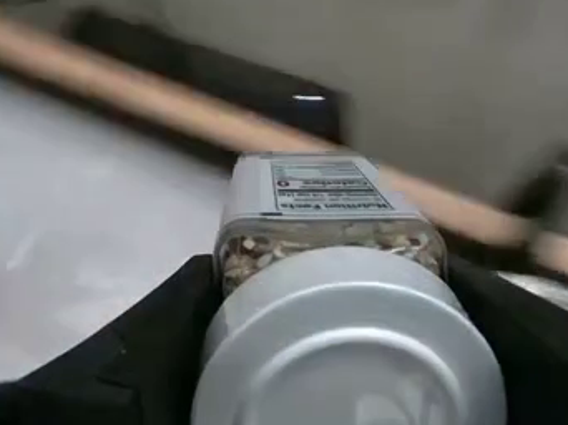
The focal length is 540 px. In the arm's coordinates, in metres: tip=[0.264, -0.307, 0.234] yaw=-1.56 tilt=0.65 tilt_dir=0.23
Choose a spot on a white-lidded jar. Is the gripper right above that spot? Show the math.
White-lidded jar: pixel (311, 201)
Going straight down, the gripper lands at: (333, 278)
Gap right in the image ~ -0.003 m
Gap up in the image ~ 0.013 m
Image right, in the arm's axes = (cos(yaw), sin(yaw)) = (cos(-1.56), sin(-1.56)) = (0.011, -1.000)
Image up, in the arm's axes = (-sin(yaw), cos(yaw)) = (1.000, 0.011)
Move = gap right * image right + gap up * image up = -0.003 * (0.011, -1.000) + 0.013 * (1.000, 0.011) = (0.013, 0.003) m
Target = tip + move = (0.264, -0.307) + (0.013, 0.003) = (0.277, -0.304) m
Length of the move = sqrt(0.013**2 + 0.003**2) = 0.013 m
Lined up (within 0.02 m)? 0.013 < 0.02, so yes
